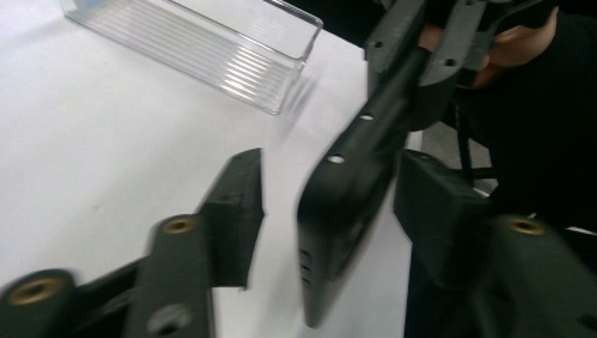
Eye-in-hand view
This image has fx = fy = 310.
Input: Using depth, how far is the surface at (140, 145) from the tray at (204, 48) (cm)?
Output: The 3D distance between the surface at (140, 145) and the tray at (204, 48) comes to 15.9 cm.
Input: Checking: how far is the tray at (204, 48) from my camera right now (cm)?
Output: Along the camera's viewing axis, the tray at (204, 48) is 35.9 cm out.
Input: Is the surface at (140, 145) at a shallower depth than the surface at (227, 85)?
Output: yes
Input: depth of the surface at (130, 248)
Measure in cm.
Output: Measured from the camera, the surface at (130, 248) is 21.0 cm away.
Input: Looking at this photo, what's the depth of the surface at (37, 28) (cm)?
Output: The surface at (37, 28) has a depth from the camera of 29.7 cm.
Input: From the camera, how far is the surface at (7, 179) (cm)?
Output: In this image, the depth of the surface at (7, 179) is roughly 21.1 cm.
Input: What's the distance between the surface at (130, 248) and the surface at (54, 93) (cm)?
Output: In the real scene, the surface at (130, 248) and the surface at (54, 93) are separated by 16.2 cm, point to point.
